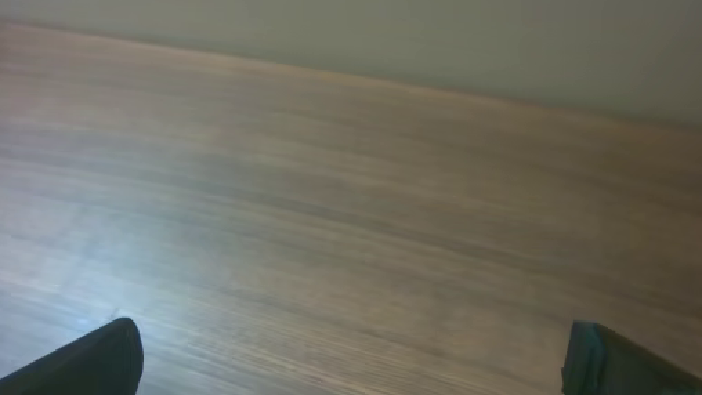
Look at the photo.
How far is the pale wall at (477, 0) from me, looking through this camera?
19.0in.

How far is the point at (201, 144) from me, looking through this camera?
20.6in.

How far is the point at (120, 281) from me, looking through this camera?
16.5in.

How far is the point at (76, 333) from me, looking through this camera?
15.3in.

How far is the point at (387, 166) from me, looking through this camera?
19.4in.

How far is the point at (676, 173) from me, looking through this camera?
18.6in.

